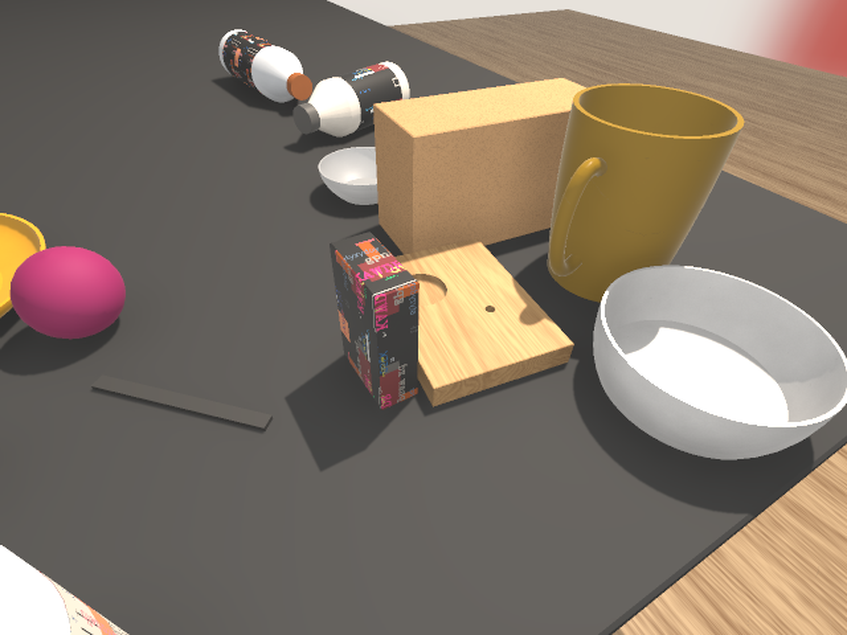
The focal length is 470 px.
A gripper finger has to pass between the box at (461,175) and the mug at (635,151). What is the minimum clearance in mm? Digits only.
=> 18
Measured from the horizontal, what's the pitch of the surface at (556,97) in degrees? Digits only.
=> 0
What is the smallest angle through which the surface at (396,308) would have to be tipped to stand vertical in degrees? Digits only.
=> 0
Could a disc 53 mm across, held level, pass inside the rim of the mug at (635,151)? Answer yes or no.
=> Yes
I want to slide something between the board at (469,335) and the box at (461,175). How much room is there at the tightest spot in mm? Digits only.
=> 5
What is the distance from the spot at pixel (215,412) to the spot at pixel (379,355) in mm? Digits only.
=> 103
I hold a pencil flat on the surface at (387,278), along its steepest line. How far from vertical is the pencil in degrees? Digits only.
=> 90
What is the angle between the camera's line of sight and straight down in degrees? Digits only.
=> 48
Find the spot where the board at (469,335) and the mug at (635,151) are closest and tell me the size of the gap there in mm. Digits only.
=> 22
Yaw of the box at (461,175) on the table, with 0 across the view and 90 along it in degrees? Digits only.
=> 26
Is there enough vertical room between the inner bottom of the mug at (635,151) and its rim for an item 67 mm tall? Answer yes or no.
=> Yes
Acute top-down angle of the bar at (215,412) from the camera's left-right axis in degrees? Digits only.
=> 14
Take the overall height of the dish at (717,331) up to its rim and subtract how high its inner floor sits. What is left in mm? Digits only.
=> 40
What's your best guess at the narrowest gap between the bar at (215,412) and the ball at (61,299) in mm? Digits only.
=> 31
